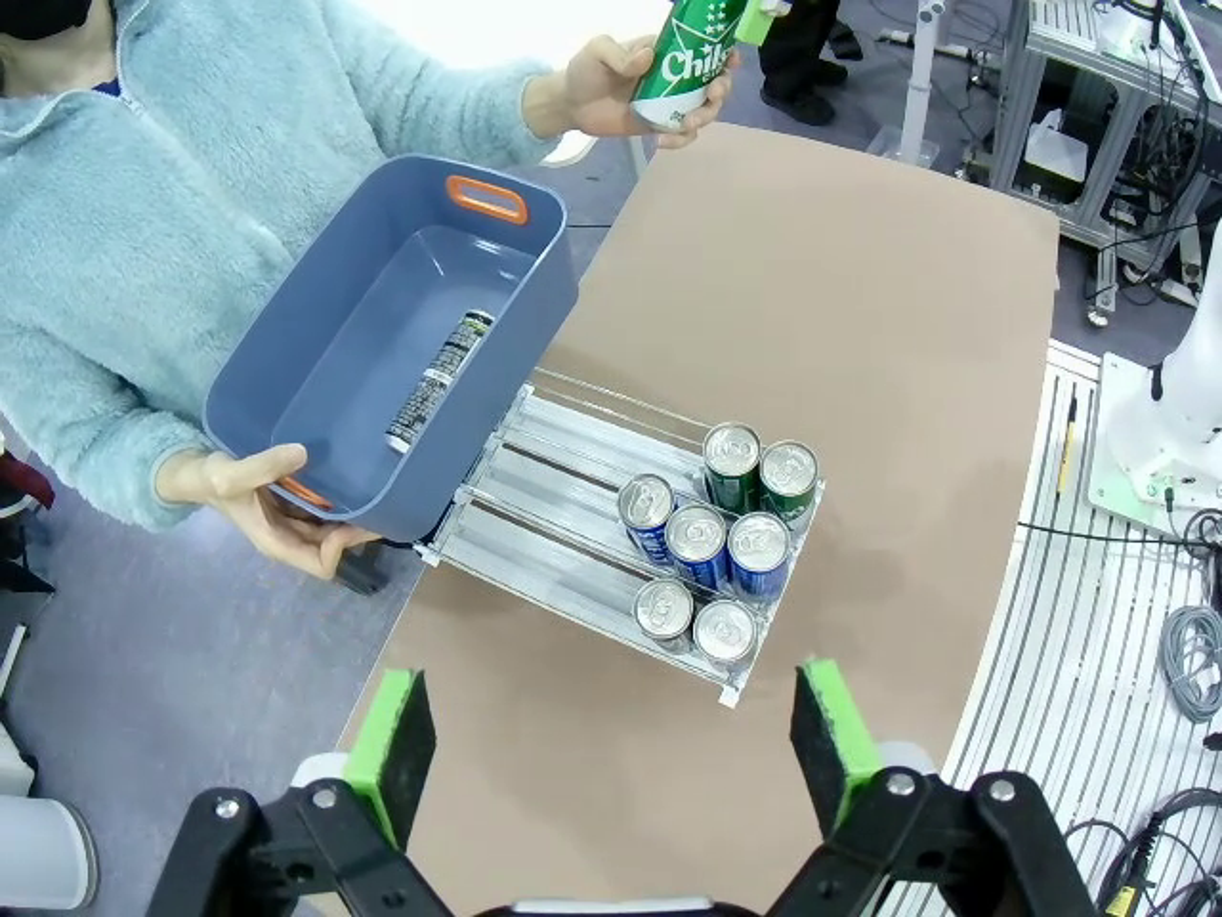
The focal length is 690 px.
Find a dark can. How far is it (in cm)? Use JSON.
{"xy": [646, 497], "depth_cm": 59.4}
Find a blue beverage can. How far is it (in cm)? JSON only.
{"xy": [697, 526], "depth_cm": 57.2}
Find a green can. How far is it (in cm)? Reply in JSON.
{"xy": [694, 48], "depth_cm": 41.0}
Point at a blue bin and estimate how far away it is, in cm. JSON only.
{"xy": [434, 239], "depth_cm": 59.4}
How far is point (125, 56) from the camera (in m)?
0.399
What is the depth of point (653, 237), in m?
0.884
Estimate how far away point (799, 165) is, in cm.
89.6
